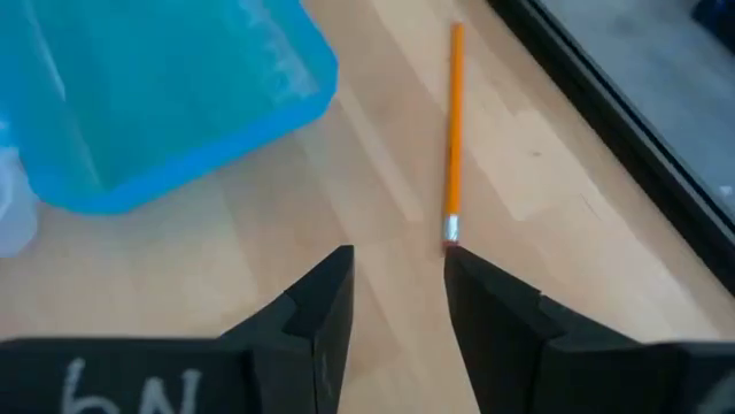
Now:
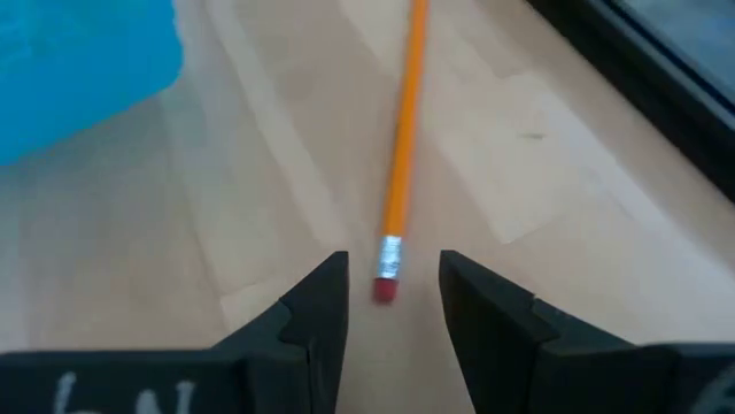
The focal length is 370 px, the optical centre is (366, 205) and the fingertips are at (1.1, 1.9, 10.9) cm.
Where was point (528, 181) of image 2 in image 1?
[532, 184]
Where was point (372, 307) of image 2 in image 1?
[443, 259]
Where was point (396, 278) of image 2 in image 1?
[457, 241]
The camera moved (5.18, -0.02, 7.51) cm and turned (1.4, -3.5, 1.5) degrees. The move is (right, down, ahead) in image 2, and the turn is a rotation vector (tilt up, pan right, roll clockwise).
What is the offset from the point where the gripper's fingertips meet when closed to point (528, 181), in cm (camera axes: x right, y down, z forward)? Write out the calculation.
In image 1: (532, 184)
Lens distortion: small
Without the rotation = (532, 184) rotated by (-1.4, 3.5, -1.5) degrees = (559, 188)
Disparity in x = 559 - 528 = 31 px
Pixels from centre = 559 - 366 = 193 px
Depth = (focal length * move right - pixels from centre * move ahead) / disparity = (370 * 5.18 - 193 * 7.51) / 31 = (1916.6 - 1449.43) / 31 = 467.17 / 31 = 15.1 cm
Right of the camera = (x - centre x) * depth / focal length = (528 - 366) * 15.1 / 370 = 6.6 cm
Down from the camera = (y - centre y) * depth / focal length = (181 - 205) * 15.1 / 370 = -1.0 cm
From the fingertips = (right, down, depth) - fingertips = (6.6, -1.0, 15.1) - (1.1, 1.9, 10.9) = (5.5, -2.9, 4.2) cm
Between the fingers? no
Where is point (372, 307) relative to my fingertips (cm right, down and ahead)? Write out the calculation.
In image 1: (443, 259)
Lens distortion: small
Without the rotation = (443, 259) rotated by (-1.4, 3.5, -1.5) degrees = (469, 267)
Disparity in x = 469 - 372 = 97 px
Pixels from centre = 469 - 366 = 103 px
Depth = (focal length * move right - pixels from centre * move ahead) / disparity = (370 * 5.18 - 103 * 7.51) / 97 = (1916.6 - 773.53) / 97 = 1143.07 / 97 = 11.8 cm
Right of the camera = (x - centre x) * depth / focal length = (372 - 366) * 11.8 / 370 = 0.2 cm
Down from the camera = (y - centre y) * depth / focal length = (307 - 205) * 11.8 / 370 = 3.3 cm
From the fingertips = (right, down, depth) - fingertips = (0.2, 3.3, 11.8) - (1.1, 1.9, 10.9) = (-0.9, 1.4, 0.9) cm
Between the fingers? maybe
